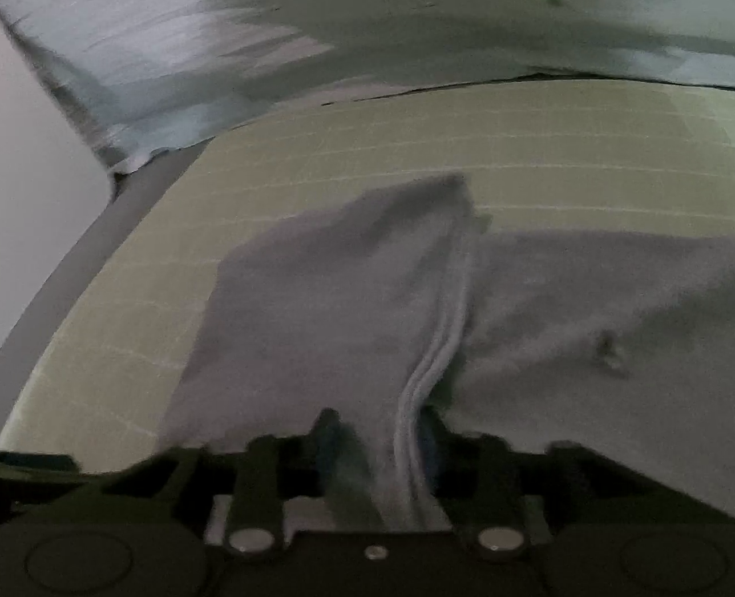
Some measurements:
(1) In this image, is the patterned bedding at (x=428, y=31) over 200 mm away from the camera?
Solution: Yes.
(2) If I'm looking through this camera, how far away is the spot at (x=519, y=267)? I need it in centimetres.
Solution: 18.5 cm.
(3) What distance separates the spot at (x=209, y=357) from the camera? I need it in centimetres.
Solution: 21.2 cm.
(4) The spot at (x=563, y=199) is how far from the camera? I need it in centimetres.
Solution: 24.0 cm.
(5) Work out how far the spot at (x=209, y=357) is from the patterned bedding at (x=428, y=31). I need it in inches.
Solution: 14.2 in.
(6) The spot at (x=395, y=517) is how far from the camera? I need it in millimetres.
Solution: 132 mm.
